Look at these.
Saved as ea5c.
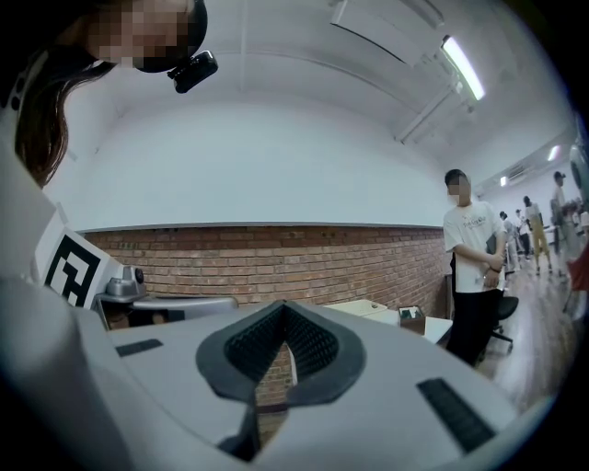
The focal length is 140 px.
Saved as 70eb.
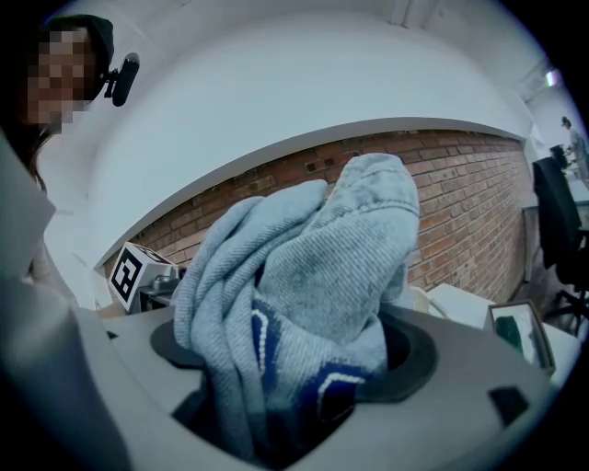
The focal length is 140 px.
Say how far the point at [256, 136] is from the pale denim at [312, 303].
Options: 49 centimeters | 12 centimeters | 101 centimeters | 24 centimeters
49 centimeters
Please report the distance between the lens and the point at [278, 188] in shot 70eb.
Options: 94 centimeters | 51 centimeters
51 centimeters
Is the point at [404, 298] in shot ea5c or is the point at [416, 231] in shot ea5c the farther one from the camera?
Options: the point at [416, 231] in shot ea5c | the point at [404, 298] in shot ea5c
the point at [416, 231] in shot ea5c
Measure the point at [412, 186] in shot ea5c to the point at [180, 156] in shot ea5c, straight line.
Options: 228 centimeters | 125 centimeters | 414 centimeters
228 centimeters
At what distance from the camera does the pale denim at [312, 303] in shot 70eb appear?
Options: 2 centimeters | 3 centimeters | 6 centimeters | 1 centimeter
6 centimeters
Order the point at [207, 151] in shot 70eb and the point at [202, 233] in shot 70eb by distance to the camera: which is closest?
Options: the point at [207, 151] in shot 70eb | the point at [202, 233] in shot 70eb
the point at [207, 151] in shot 70eb
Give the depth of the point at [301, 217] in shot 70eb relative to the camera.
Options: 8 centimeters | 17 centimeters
8 centimeters
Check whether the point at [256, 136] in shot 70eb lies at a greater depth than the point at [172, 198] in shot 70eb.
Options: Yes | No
No
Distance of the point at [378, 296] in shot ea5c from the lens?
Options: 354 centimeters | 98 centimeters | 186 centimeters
98 centimeters
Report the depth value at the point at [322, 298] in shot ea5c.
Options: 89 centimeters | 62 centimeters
89 centimeters
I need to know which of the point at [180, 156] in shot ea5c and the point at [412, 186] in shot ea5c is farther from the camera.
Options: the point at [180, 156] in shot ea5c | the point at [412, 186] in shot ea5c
the point at [412, 186] in shot ea5c
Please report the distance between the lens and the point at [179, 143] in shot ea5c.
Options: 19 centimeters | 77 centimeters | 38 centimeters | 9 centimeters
77 centimeters
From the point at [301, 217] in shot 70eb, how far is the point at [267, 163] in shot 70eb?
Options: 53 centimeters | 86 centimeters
53 centimeters
